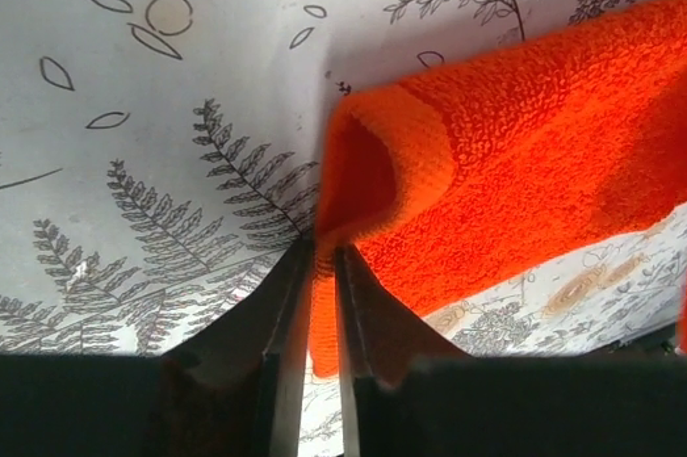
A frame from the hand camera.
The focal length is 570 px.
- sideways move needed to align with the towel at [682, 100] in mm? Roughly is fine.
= right: 110
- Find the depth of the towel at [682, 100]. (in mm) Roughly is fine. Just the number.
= 171
